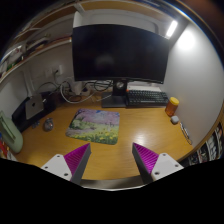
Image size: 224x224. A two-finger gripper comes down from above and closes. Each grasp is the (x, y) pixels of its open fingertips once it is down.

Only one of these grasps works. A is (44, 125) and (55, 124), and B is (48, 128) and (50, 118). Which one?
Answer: A

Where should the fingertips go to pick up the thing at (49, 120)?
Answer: [[44, 129], [54, 121]]

